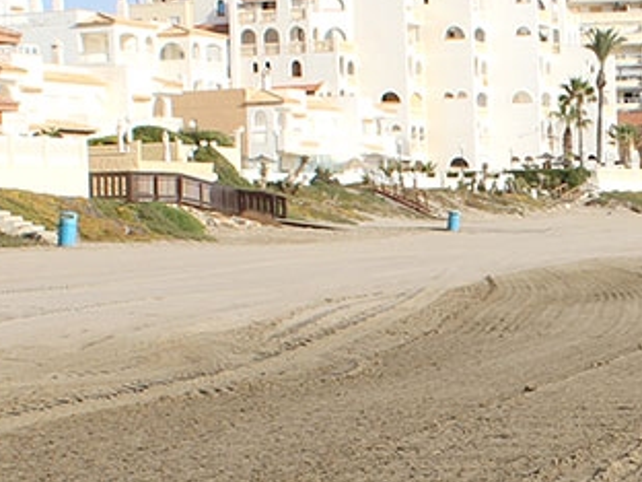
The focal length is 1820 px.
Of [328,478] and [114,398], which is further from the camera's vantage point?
[114,398]

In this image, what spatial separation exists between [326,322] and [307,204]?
36.0 meters

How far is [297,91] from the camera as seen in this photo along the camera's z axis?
262 ft

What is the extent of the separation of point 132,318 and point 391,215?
135 feet

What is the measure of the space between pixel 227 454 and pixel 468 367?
207 inches

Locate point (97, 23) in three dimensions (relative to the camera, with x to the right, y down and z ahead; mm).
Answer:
(-8549, -8593, 75323)

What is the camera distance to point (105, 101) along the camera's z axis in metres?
66.1

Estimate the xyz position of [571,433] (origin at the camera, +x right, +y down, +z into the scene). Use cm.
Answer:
(148, 115, 1077)

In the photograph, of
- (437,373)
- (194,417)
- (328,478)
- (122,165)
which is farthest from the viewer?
(122,165)

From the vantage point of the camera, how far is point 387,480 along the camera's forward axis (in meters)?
9.12

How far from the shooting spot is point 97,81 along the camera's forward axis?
65424mm

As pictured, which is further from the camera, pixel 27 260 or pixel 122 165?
pixel 122 165

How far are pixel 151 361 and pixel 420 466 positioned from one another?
6.76 metres

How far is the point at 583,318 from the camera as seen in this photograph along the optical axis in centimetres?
2100

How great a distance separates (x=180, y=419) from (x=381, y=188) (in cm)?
5769

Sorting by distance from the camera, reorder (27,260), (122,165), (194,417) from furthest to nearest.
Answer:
(122,165)
(27,260)
(194,417)

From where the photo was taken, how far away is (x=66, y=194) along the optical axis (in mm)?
43775

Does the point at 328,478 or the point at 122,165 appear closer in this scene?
the point at 328,478

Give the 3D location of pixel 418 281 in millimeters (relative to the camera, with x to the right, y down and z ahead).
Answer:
(1564, 633, 28961)

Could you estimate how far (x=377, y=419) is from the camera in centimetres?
1165

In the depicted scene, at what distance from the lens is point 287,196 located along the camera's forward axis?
185 feet

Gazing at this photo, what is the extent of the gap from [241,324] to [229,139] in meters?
49.2

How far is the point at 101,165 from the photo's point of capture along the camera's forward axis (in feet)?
177
